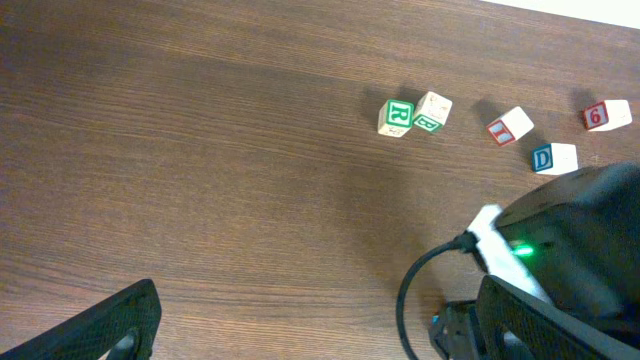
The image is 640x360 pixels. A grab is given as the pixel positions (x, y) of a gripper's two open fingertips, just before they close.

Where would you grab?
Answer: [[496, 157], [512, 103]]

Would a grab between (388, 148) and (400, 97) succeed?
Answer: Yes

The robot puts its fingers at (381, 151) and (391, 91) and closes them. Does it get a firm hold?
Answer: Yes

